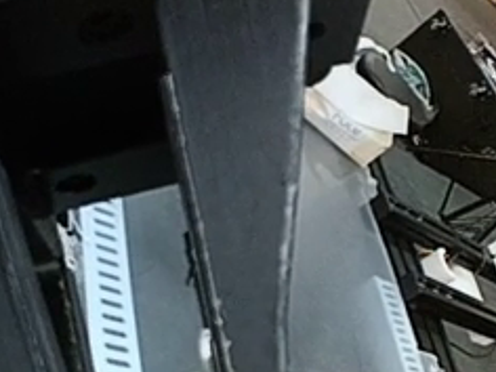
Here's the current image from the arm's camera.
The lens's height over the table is 33.0cm.
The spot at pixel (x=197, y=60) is 29.2cm above the table.
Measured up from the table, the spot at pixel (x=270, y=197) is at 28.9cm.
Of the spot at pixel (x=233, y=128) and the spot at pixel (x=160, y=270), the spot at pixel (x=233, y=128) is higher.
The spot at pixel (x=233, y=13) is 29.8cm above the table.
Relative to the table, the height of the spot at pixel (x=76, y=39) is 27.8cm.
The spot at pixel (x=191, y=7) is 29.5cm above the table.
